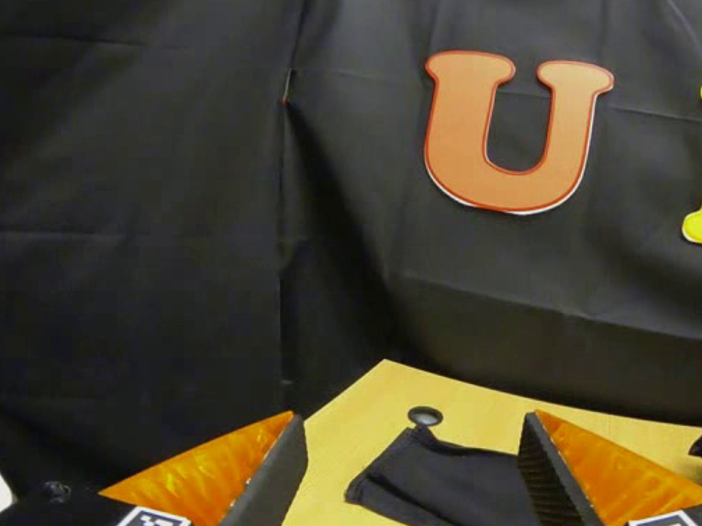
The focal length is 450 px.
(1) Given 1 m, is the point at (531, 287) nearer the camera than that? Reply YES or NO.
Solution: YES
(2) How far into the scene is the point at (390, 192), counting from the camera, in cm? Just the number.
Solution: 78.8
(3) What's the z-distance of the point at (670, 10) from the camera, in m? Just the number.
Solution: 0.484
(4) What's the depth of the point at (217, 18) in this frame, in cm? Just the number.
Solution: 69.2
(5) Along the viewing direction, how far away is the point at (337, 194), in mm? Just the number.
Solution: 839
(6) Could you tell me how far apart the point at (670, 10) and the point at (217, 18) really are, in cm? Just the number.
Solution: 81.0
